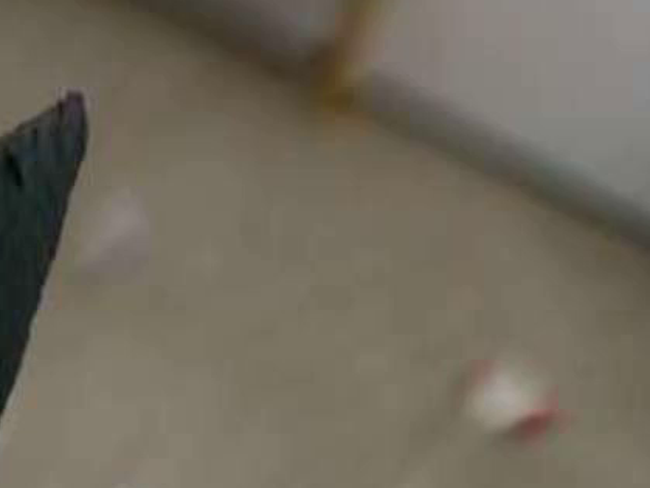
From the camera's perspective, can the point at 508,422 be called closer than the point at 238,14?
Yes

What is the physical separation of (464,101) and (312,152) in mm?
711

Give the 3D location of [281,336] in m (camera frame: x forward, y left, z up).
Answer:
(1.288, 0.070, -0.113)

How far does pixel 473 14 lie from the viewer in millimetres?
2467

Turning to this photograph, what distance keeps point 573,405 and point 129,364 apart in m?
0.923

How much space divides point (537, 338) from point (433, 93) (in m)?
0.957

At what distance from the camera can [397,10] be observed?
2422 mm

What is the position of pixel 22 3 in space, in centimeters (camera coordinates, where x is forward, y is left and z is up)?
(198.6, 80.8, 48.5)

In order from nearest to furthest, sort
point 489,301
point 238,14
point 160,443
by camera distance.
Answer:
point 160,443, point 489,301, point 238,14

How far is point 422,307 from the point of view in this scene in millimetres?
1613

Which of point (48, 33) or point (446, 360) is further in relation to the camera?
point (48, 33)

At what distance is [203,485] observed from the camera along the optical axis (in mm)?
942

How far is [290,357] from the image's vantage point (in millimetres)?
1248

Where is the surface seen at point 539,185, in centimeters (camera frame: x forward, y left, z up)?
(267.0, -76.6, 16.3)

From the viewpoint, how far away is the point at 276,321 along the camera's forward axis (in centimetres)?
131.5

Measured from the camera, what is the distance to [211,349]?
116.7 centimetres

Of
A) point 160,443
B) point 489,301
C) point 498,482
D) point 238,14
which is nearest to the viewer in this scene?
point 160,443

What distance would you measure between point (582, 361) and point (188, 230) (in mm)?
939

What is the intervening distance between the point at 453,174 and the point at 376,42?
16.73 inches

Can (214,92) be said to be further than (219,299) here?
Yes

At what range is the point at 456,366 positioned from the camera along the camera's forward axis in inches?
58.18

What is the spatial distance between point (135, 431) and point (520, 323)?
41.99 inches

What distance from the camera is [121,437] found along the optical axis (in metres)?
0.944
